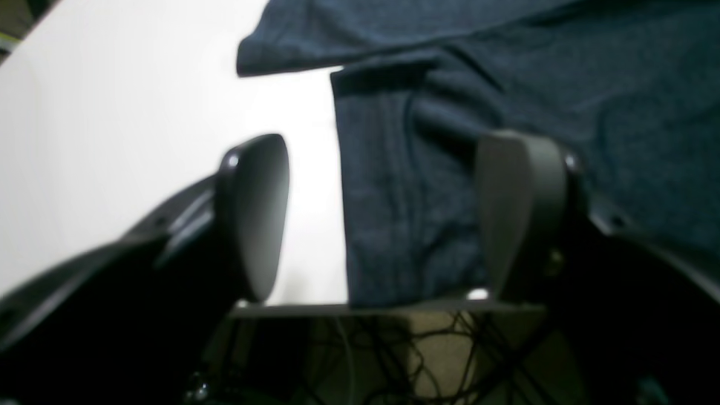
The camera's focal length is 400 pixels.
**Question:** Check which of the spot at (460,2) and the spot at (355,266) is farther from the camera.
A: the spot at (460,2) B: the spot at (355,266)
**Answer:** A

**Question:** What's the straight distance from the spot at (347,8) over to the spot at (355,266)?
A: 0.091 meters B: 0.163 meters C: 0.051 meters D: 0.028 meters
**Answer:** B

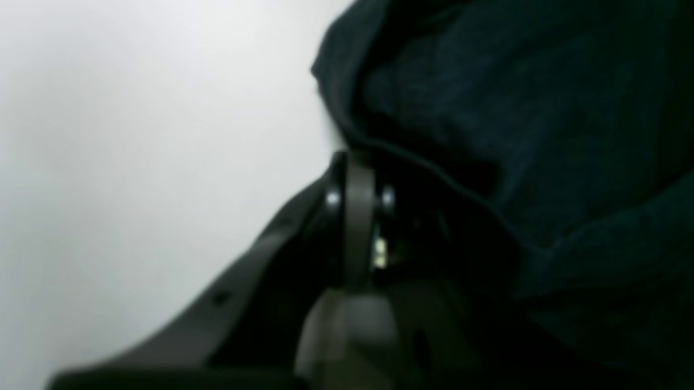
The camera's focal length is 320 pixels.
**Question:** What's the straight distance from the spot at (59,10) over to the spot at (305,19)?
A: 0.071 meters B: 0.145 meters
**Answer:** A

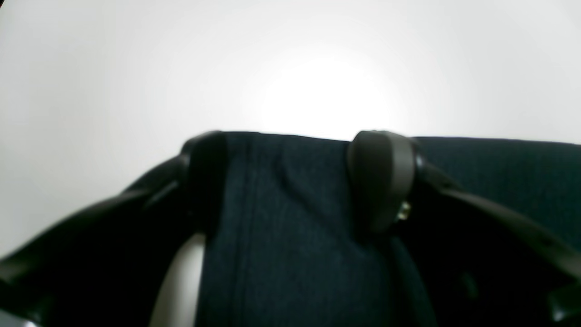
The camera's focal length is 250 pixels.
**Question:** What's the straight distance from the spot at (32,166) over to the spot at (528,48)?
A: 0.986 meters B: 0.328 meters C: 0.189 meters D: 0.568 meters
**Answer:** B

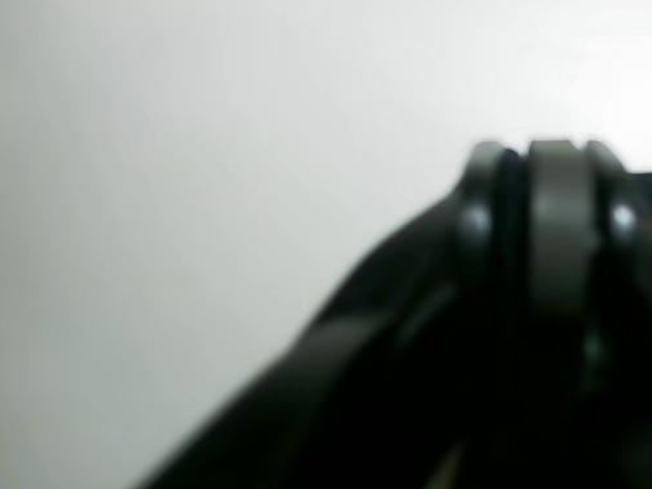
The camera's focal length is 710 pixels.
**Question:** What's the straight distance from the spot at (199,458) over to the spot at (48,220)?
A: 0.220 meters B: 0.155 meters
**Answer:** B

